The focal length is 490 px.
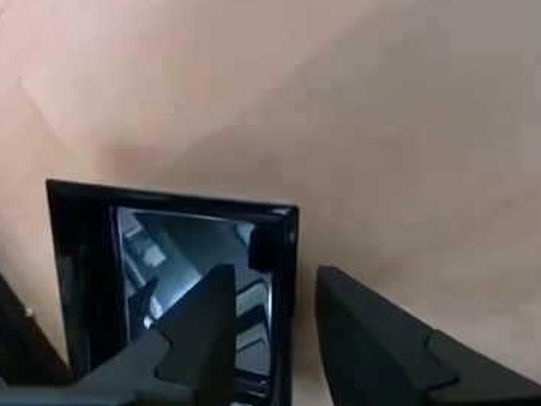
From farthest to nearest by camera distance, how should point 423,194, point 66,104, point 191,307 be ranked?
1. point 66,104
2. point 423,194
3. point 191,307

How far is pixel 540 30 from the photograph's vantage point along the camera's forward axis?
0.09 metres

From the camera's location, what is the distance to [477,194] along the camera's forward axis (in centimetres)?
9.8

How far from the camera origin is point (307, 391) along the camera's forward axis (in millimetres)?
124

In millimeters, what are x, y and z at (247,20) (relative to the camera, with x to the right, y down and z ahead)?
(-5, -38, 102)

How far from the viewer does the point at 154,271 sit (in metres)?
0.13

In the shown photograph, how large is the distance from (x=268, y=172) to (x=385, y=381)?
5.4 centimetres

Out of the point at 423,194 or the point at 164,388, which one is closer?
the point at 164,388

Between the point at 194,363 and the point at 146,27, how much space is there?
7.9 cm

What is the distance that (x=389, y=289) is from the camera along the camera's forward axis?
0.11 meters

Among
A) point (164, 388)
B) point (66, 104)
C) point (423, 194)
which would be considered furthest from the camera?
point (66, 104)

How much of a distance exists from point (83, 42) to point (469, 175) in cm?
9.2

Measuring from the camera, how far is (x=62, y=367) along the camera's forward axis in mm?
150

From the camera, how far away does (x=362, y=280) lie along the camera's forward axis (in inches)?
4.38

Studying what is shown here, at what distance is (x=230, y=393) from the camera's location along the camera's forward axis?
3.89 inches

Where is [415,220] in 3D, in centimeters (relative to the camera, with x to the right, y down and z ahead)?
(3.0, 0.4, 10.4)

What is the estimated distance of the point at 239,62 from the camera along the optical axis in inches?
4.14

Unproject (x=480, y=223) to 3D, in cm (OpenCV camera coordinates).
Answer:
(4.2, 0.4, 10.0)

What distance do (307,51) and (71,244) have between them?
0.241 feet

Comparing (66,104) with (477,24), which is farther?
(66,104)

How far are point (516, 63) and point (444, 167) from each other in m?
0.02

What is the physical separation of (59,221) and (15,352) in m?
0.06
